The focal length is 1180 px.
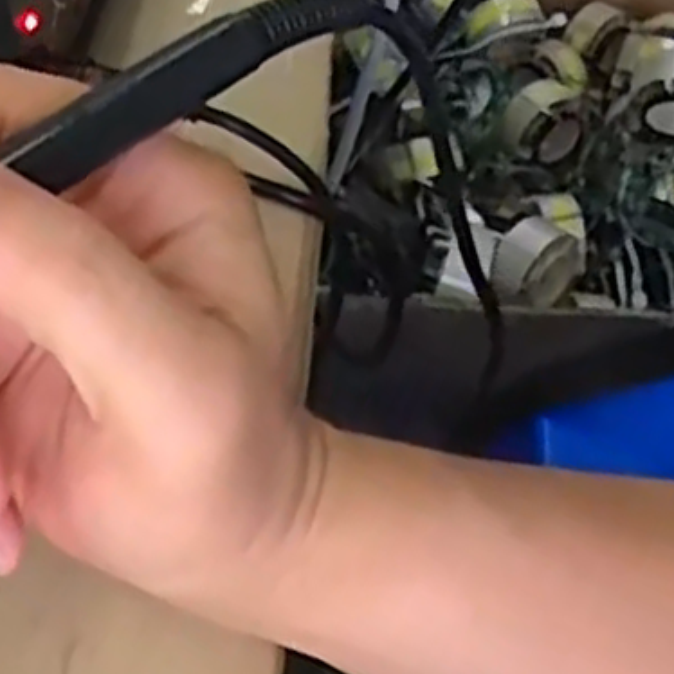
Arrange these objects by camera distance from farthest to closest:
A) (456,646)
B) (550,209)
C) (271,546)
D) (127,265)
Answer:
(550,209)
(456,646)
(271,546)
(127,265)

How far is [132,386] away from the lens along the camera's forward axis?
194mm

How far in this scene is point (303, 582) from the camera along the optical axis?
25.3 cm

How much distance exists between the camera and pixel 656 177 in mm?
832

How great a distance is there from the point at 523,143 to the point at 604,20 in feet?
0.721

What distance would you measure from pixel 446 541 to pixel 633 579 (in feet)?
0.158

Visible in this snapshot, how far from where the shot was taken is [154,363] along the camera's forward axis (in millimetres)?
194

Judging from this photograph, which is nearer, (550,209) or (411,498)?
(411,498)

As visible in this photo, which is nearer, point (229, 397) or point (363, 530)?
point (229, 397)

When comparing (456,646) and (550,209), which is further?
(550,209)

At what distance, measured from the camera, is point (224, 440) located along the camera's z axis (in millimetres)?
205

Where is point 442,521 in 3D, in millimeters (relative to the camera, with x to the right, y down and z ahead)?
(23, 40, 264)

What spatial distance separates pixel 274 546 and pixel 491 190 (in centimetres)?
67.2

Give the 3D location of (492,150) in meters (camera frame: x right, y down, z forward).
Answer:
(0.119, -0.143, 0.909)

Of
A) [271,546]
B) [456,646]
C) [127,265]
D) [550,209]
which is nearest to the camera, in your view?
[127,265]

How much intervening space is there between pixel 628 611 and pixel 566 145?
69.2 cm

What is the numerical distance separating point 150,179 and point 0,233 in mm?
43

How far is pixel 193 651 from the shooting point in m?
0.278

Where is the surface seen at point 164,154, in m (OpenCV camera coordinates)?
(-0.033, -0.035, 0.222)

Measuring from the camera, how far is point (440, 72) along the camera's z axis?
3.112ft

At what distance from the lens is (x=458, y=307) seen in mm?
765

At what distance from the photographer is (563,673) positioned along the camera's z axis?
0.280 meters

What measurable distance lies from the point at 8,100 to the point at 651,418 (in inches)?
21.89
